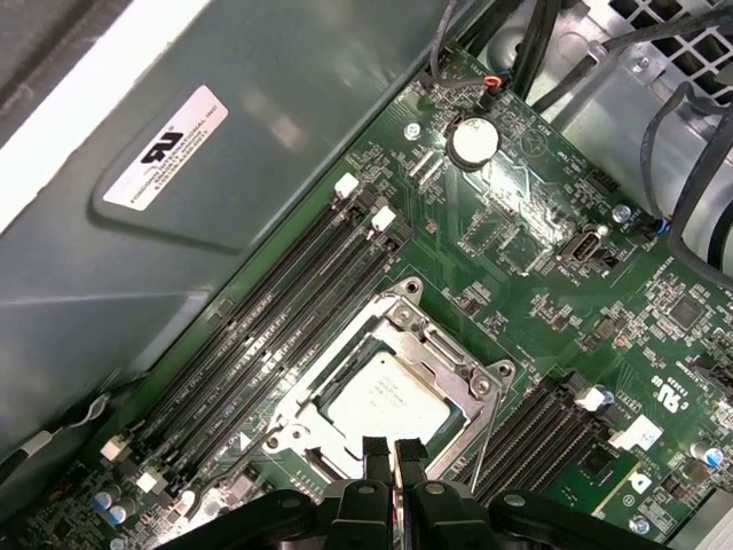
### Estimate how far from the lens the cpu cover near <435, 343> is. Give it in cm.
19.7

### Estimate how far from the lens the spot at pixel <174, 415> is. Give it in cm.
20.3

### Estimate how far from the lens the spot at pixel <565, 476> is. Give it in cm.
19.5

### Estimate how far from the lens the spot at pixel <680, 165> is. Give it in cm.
21.5

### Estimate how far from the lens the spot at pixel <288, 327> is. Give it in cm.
20.2

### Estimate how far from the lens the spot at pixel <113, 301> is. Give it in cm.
12.7

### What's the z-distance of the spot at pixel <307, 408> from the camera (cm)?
19.7

